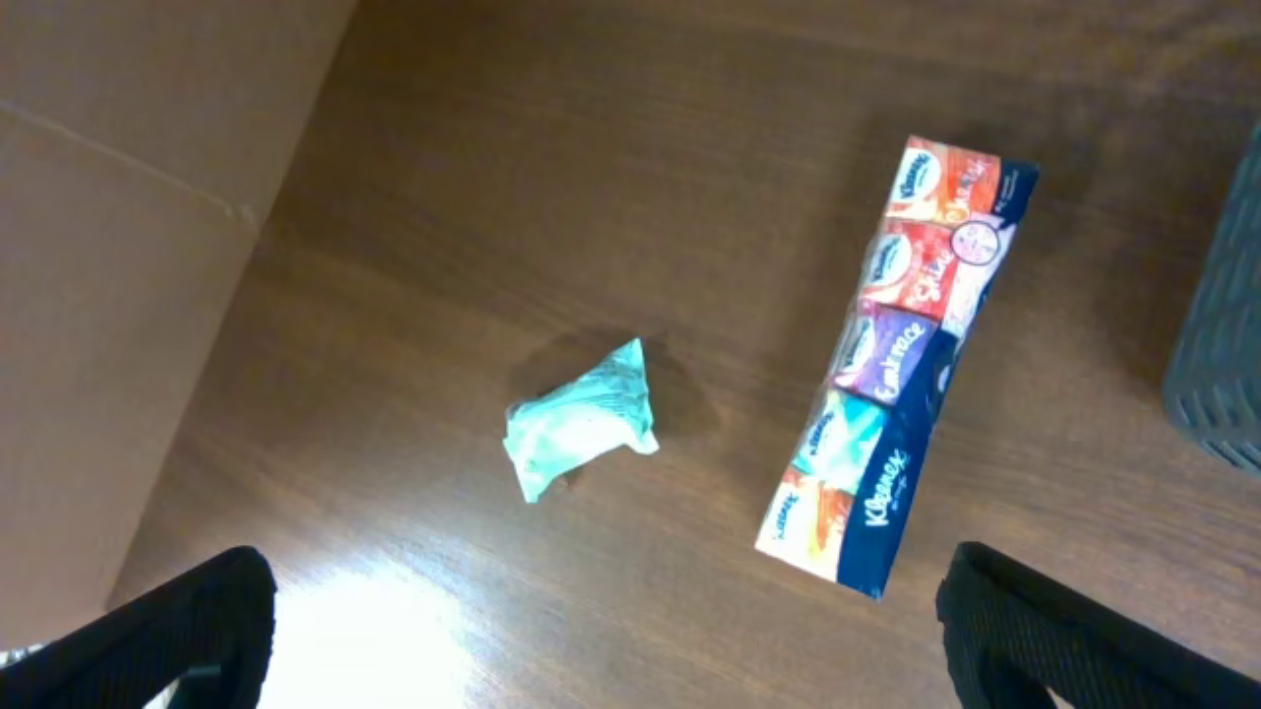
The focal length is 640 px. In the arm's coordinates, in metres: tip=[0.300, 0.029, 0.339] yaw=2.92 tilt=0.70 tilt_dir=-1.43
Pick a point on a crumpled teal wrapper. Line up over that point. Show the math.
Crumpled teal wrapper: pixel (582, 418)
Going straight down, the gripper lands at: (774, 508)
Error right in the picture ~ -0.125 m
Error up in the picture ~ 0.056 m
Picture right, in the arm's axes = (cos(yaw), sin(yaw)) = (cos(2.92), sin(2.92)) = (-0.976, 0.220)
Picture up, in the arm's axes = (-sin(yaw), cos(yaw)) = (-0.220, -0.976)
Move = error right * picture right + error up * picture up = -0.125 * (-0.976, 0.220) + 0.056 * (-0.220, -0.976) = (0.110, -0.082) m
Target = tip + move = (0.300, 0.029) + (0.110, -0.082) = (0.410, -0.053) m
Distance to move = sqrt(0.110**2 + (-0.082)**2) = 0.137 m
Lined up to begin with (within 0.02 m)? 0.137 >= 0.02, so no
